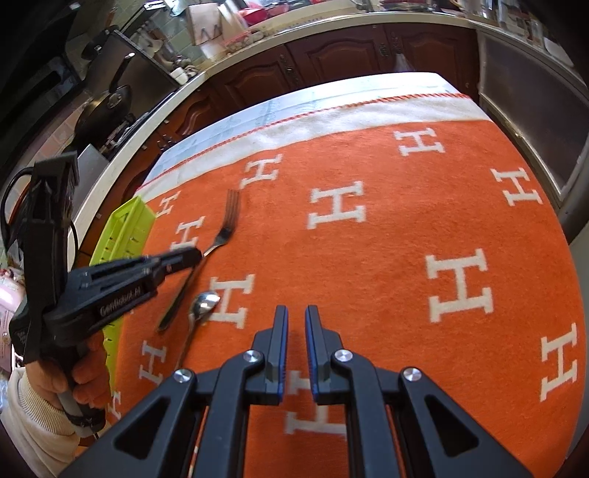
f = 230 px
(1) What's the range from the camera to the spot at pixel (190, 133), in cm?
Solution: 64.5
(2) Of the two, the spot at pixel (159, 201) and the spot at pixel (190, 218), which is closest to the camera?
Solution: spot at pixel (190, 218)
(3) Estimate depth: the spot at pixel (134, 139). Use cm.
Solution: 42.7
